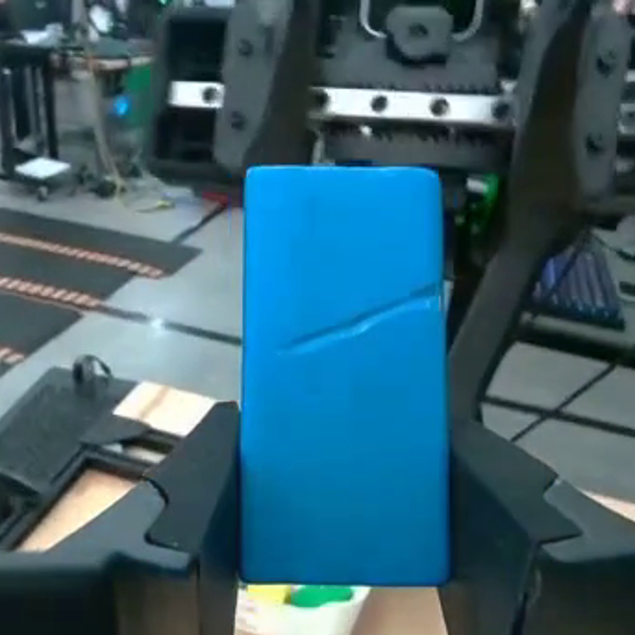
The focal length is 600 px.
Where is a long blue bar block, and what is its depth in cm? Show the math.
Position in the image: (345, 373)
Edge pixels: (345, 167), (345, 584)
Size in pixels = 584 − 167 = 417 px
Real size ≈ 6.1 cm
Distance from the camera = focal length × real size ÷ size in pixels = 600 × 6.1 ÷ 417 = 8.8 cm
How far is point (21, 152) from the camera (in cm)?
423.5
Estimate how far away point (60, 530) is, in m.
0.596
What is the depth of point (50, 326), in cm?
263.2
